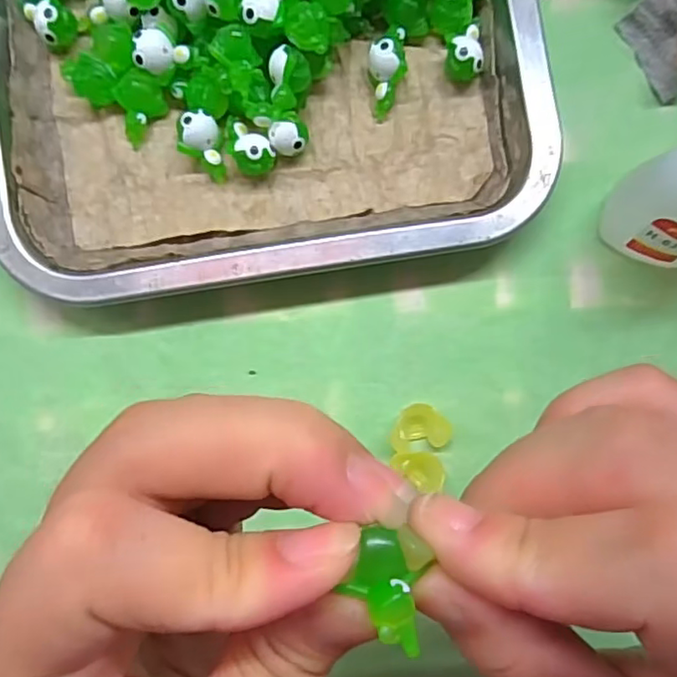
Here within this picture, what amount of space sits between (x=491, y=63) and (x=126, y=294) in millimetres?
165

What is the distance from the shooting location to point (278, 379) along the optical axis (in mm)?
239

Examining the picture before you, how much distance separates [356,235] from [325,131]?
5.2 cm

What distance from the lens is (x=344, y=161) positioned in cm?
24.9

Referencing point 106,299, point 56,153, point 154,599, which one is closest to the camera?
point 154,599

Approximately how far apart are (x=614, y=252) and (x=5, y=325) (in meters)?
0.242

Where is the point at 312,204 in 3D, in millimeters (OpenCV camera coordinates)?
(-10, -51, 247)

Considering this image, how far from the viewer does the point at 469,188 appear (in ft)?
0.810

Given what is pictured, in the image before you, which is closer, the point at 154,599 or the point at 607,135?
the point at 154,599

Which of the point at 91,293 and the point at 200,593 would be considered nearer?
the point at 200,593

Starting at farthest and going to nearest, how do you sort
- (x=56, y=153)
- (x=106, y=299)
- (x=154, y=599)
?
(x=56, y=153) → (x=106, y=299) → (x=154, y=599)

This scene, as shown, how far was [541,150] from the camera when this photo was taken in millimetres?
232

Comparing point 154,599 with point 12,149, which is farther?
point 12,149

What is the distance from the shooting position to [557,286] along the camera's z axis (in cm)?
24.7

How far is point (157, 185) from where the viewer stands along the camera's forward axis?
247mm

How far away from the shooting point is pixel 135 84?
0.238m

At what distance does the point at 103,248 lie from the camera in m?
0.243

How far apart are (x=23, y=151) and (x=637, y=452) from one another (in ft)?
0.767

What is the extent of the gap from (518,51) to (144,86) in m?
0.139

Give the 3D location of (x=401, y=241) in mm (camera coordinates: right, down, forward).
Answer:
(23, -34, 226)

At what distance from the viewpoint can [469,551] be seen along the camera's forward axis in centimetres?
9.8

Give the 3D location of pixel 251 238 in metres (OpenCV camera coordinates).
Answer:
(-0.033, -0.037, 0.243)

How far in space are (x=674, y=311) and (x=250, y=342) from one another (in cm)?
17.3
